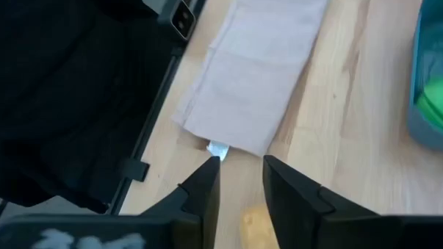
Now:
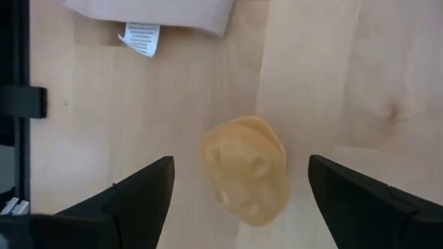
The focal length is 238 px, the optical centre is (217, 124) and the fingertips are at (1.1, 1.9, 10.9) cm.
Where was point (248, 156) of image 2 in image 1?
[267, 225]
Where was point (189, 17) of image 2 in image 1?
[247, 146]
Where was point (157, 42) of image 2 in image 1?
[226, 153]
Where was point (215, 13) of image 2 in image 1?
[260, 146]
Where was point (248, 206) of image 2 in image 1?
out of view
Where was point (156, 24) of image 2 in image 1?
[227, 144]
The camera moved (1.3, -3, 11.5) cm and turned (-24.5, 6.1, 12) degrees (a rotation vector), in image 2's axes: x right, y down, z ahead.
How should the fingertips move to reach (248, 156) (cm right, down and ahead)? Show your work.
Match in image 1: (267, 225)
Lens distortion: small
Corrected for the turn = (267, 225) rotated by (24.5, -6.1, -12) degrees = (246, 109)
Shift in y = 109 - 156 = -47 px
Pixels from centre = 109 - 124 = -15 px
Depth = (focal length * move down - pixels from centre * move ahead) / shift = (238 * (-3) - (-15) * 11.5) / (-47) = (-714 - (-172.5)) / (-47) = -541.5 / (-47) = 11.5 cm
Right of the camera = (x - centre x) * depth / focal length = (248 - 217) * 11.5 / 238 = 1.5 cm
Down from the camera = (y - centre y) * depth / focal length = (156 - 124) * 11.5 / 238 = 1.5 cm
From the fingertips = (right, down, depth) - fingertips = (1.5, 1.5, 11.5) - (1.1, 1.9, 10.9) = (0.4, -0.4, 0.6) cm
Would closing now pinch that exact spot? maybe
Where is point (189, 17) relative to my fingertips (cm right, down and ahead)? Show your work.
Match in image 1: (247, 146)
Lens distortion: small
Corrected for the turn = (247, 146) rotated by (24.5, -6.1, -12) degrees = (215, 37)
Shift in x = 215 - 189 = 26 px
Pixels from centre = 215 - 217 = -2 px
Depth = (focal length * move right - pixels from centre * move ahead) / shift = (238 * 1.3 - (-2) * 11.5) / 26 = (309.4 - (-23)) / 26 = 332.4 / 26 = 12.8 cm
Right of the camera = (x - centre x) * depth / focal length = (189 - 217) * 12.8 / 238 = -1.5 cm
Down from the camera = (y - centre y) * depth / focal length = (17 - 124) * 12.8 / 238 = -5.8 cm
From the fingertips = (right, down, depth) - fingertips = (-1.5, -5.8, 12.8) - (1.1, 1.9, 10.9) = (-2.6, -7.7, 1.9) cm
Would closing now pinch that exact spot? no
